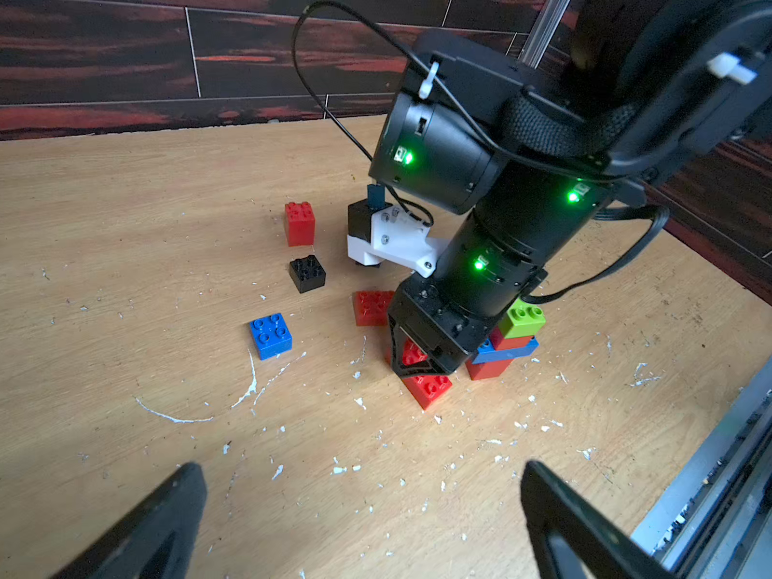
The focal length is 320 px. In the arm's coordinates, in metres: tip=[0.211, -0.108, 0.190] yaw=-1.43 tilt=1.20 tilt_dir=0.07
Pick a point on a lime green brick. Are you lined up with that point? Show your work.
Lime green brick: at (522, 322)
Where the gripper would land, going straight down: (307, 548)
Offset right in the picture ≈ 0.163 m
Offset up in the picture ≈ 0.138 m
Picture right, in the arm's axes = (cos(yaw), sin(yaw)) = (cos(-1.43), sin(-1.43)) = (0.140, -0.990)
Picture up, in the arm's axes = (-sin(yaw), cos(yaw)) = (0.990, 0.140)
Move = offset right × picture right + offset up × picture up = 0.163 × (0.140, -0.990) + 0.138 × (0.990, 0.140) = (0.159, -0.142) m
Target = tip + move = (0.211, -0.108) + (0.159, -0.142) = (0.370, -0.250) m
Length of the move = √(0.159² + (-0.142)²) = 0.213 m
Lined up (within 0.02 m)? 0.213 ≥ 0.02, so no
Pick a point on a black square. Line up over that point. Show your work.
Black square: at (307, 272)
Where the gripper would land, going straight down: (307, 548)
Offset right in the picture ≈ -0.023 m
Offset up in the picture ≈ 0.230 m
Picture right, in the arm's axes = (cos(yaw), sin(yaw)) = (cos(-1.43), sin(-1.43)) = (0.140, -0.990)
Picture up, in the arm's axes = (-sin(yaw), cos(yaw)) = (0.990, 0.140)
Move = offset right × picture right + offset up × picture up = -0.023 × (0.140, -0.990) + 0.230 × (0.990, 0.140) = (0.224, 0.055) m
Target = tip + move = (0.211, -0.108) + (0.224, 0.055) = (0.435, -0.053) m
Length of the move = √(0.224² + 0.055²) = 0.231 m
Lined up before moving (within 0.02 m)? 0.231 ≥ 0.02, so no
